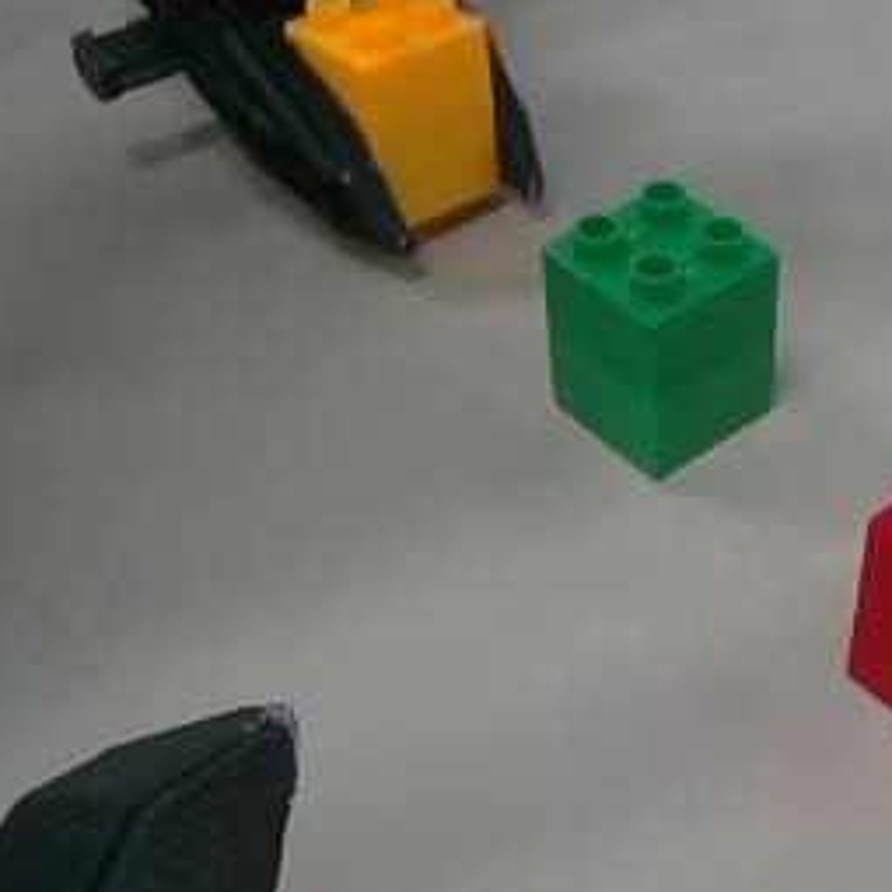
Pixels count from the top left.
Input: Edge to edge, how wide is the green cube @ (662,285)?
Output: Looks like 4.0 centimeters.
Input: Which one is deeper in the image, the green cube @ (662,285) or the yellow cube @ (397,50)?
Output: Farther: the yellow cube
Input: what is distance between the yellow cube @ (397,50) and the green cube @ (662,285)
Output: Around 8.8 centimeters.
